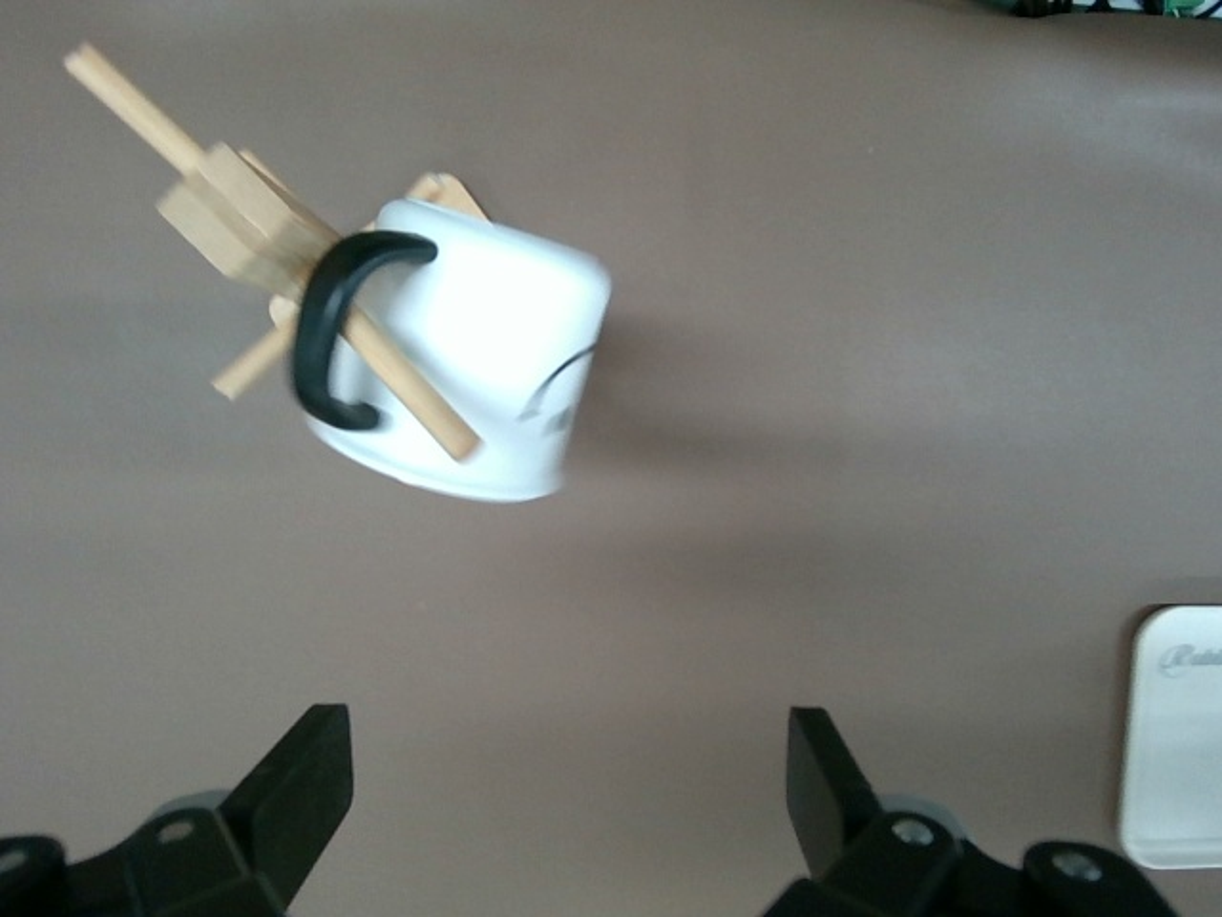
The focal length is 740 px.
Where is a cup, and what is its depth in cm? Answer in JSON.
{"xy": [499, 319], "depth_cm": 24.8}
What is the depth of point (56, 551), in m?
0.52
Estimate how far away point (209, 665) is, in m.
0.53
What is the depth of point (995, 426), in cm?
57.2
